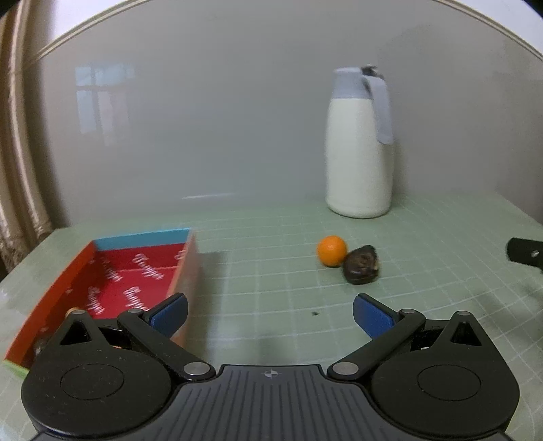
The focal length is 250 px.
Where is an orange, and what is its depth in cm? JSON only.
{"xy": [332, 250], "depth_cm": 30.3}
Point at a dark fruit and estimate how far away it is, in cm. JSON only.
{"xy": [360, 264], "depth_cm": 28.1}
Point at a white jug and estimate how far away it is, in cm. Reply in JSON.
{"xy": [360, 145], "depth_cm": 37.6}
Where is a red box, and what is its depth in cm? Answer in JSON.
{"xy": [112, 282], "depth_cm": 30.9}
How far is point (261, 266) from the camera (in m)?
0.336
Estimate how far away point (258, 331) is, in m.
0.236
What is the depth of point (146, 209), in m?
0.559
